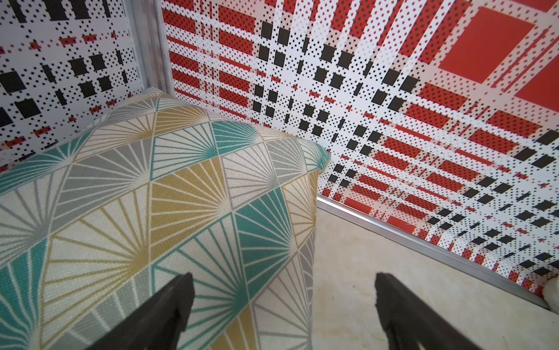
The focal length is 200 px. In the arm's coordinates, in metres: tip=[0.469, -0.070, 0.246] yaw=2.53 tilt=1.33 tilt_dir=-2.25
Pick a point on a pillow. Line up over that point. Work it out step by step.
Pillow: pixel (177, 190)
Where the gripper would land: (254, 330)
Error right in the picture ≈ -0.089 m
Error up in the picture ≈ 0.094 m
Picture right, in the arm's axes = (cos(yaw), sin(yaw)) = (cos(2.53), sin(2.53)) = (-0.819, 0.574)
Picture up, in the arm's axes = (-sin(yaw), cos(yaw)) = (-0.574, -0.819)
Move = error right * picture right + error up * picture up = -0.089 * (-0.819, 0.574) + 0.094 * (-0.574, -0.819) = (0.019, -0.128) m
Goal = tip + move = (0.469, -0.070) + (0.019, -0.128) = (0.488, -0.198) m
Length of the move = sqrt(0.019^2 + (-0.128)^2) = 0.129 m
Lined up before the move (within 0.02 m)? 0.129 >= 0.02, so no
